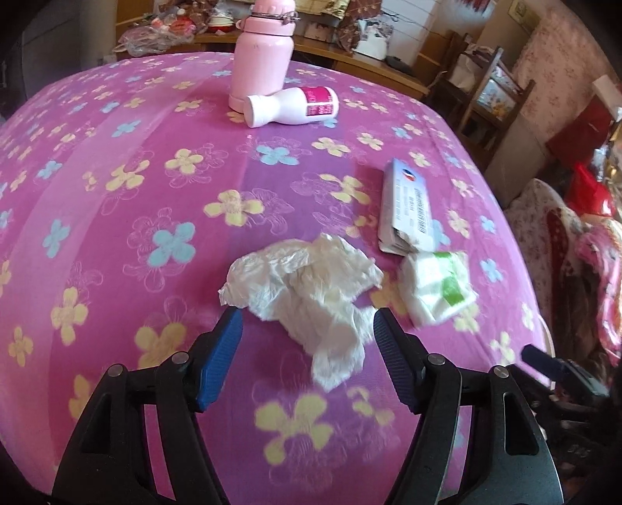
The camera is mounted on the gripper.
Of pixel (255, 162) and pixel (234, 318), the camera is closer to pixel (234, 318).
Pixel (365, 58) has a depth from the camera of 38.6 inches.
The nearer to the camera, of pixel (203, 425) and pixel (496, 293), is pixel (203, 425).
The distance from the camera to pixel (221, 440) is 3.7 inches.
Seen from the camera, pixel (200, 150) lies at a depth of 8.0 inches.
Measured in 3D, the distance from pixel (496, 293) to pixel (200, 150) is 13.9 inches.
